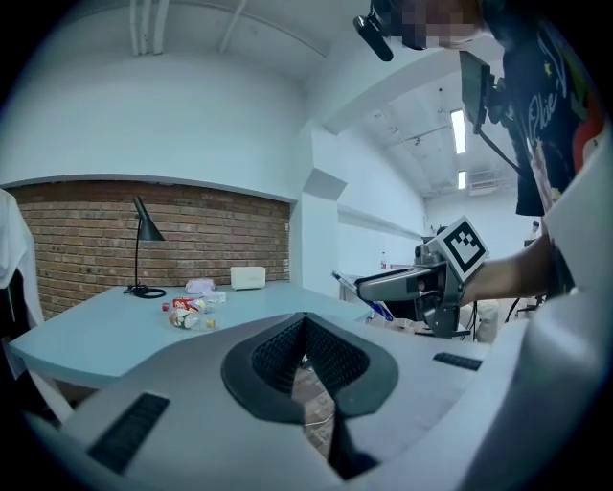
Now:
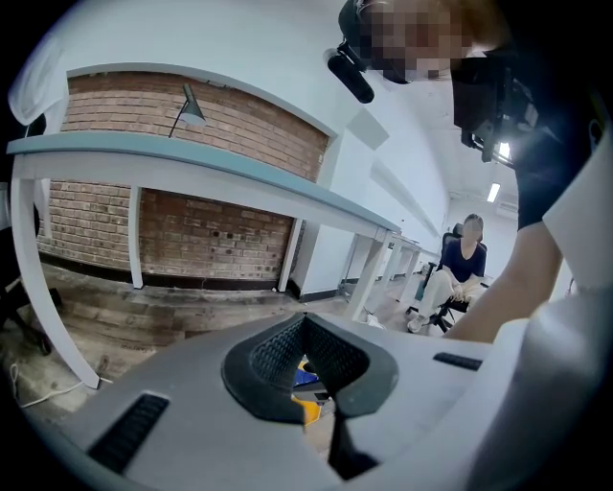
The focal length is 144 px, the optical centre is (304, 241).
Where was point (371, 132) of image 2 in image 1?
[328, 187]
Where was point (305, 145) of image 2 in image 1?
[268, 220]
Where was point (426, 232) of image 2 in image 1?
[409, 241]
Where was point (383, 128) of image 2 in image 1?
[338, 178]
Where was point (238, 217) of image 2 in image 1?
hidden
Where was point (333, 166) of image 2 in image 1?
[300, 234]
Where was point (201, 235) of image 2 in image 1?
hidden
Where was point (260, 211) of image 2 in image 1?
hidden
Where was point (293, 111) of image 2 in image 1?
[247, 193]
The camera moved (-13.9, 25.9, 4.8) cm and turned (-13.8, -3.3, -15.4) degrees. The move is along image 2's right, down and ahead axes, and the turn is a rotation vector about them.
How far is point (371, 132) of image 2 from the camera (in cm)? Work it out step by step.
Same point in image 1: (328, 187)
Lens distortion: too large to triangulate
Depth ~ 96.5 cm
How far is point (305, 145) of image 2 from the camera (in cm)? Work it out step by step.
Same point in image 1: (268, 220)
Lens distortion: too large to triangulate
Depth ~ 100.5 cm
